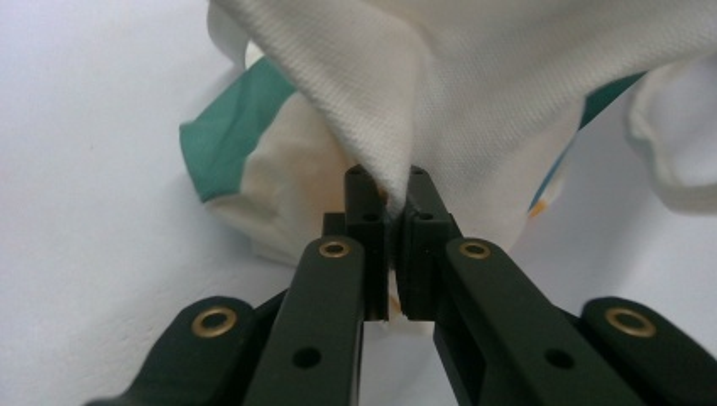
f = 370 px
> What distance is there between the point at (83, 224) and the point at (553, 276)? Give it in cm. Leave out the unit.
21.7
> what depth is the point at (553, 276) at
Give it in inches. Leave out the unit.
6.9
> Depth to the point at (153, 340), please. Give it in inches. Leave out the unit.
5.5
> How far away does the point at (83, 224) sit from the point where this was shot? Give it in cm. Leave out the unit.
16.1
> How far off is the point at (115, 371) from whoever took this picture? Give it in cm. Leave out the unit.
13.4
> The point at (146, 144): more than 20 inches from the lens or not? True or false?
False.
